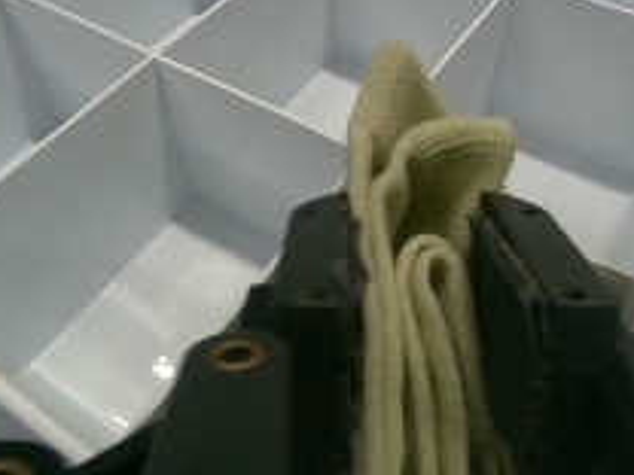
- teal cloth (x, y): not visible
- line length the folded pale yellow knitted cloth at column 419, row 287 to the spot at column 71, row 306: 12.8cm
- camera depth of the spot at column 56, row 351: 18.0cm
